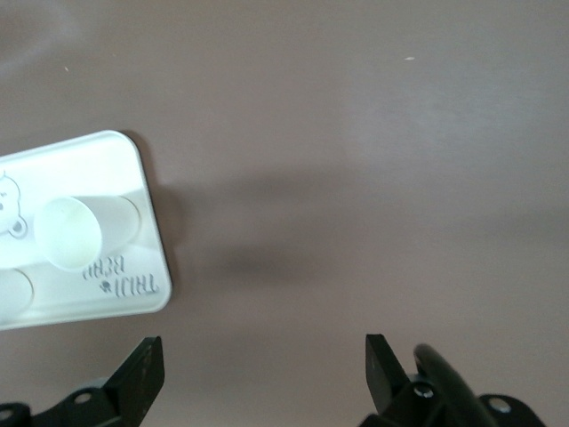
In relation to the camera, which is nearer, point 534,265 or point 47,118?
point 534,265

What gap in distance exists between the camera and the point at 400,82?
33.7cm

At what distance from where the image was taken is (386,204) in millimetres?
359

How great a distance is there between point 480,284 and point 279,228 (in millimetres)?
219

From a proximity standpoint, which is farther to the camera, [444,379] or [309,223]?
[309,223]

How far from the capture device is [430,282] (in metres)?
0.364

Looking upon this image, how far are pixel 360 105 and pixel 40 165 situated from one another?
0.391 m

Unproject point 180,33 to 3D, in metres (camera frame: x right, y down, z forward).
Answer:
(-0.115, -0.196, 0.368)

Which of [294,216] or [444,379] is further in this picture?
[294,216]

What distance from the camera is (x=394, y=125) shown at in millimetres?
345

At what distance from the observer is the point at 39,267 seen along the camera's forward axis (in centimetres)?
45.2

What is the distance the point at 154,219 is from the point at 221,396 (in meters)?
0.240

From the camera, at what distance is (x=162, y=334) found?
43.8cm

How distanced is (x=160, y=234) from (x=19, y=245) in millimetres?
206

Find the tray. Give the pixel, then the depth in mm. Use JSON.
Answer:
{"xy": [116, 170], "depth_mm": 405}

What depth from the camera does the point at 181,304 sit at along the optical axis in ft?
1.394

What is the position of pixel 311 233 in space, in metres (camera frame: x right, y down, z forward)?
(0.027, 0.020, 0.379)

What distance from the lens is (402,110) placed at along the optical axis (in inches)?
13.41
